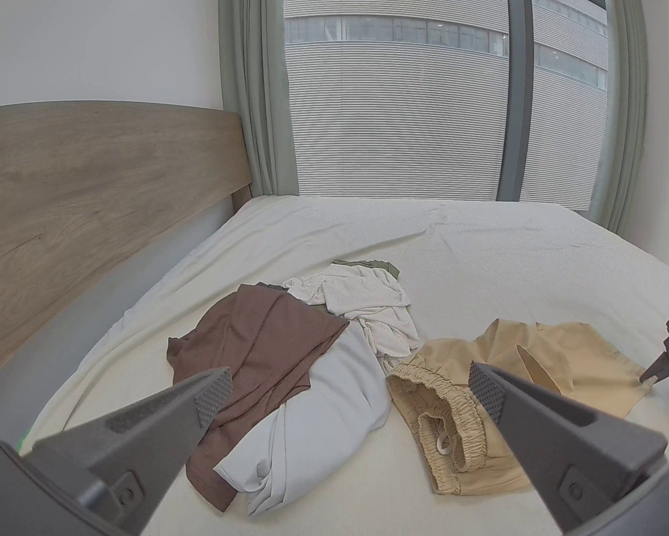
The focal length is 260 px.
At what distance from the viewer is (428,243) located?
32.27 inches

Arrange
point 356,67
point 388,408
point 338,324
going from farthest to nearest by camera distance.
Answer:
point 356,67
point 338,324
point 388,408

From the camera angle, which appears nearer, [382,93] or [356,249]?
[356,249]

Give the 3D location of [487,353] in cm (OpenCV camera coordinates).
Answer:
(24.7, 14.4, 36.9)

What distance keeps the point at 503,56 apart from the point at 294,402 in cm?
195.8

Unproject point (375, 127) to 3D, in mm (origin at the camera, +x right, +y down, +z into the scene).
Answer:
(236, -804, 1320)

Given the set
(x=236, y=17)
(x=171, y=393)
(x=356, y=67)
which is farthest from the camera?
(x=356, y=67)

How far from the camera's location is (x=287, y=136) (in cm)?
122.3

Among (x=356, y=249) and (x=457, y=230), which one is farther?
(x=457, y=230)

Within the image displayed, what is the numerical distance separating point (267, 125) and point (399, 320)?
118.8 cm

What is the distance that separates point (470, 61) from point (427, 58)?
0.916ft

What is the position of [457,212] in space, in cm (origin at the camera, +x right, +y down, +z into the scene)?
(58.5, -25.4, 111.1)

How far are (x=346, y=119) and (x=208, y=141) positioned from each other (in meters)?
0.79

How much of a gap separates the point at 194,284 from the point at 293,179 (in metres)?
0.93

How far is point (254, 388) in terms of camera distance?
1.118 feet

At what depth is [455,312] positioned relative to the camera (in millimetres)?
518

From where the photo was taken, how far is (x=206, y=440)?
10.50 inches

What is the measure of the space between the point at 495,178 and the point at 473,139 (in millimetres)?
310

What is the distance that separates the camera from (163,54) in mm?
607

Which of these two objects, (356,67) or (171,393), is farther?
(356,67)

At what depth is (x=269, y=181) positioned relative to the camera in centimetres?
134.0

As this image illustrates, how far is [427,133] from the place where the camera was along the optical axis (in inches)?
52.01

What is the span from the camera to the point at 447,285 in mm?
606
